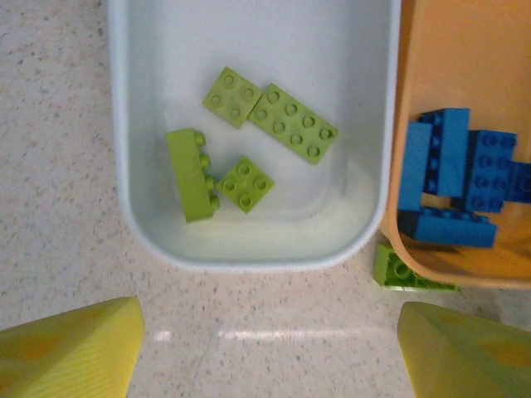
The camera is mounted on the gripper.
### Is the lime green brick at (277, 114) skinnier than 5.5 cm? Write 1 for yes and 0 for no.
1

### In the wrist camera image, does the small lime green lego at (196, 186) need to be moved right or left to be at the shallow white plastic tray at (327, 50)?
right

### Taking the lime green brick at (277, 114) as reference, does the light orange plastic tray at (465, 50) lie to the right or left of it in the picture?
right

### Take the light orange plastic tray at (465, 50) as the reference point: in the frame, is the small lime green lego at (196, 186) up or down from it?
down

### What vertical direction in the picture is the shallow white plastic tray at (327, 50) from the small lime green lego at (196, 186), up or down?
up

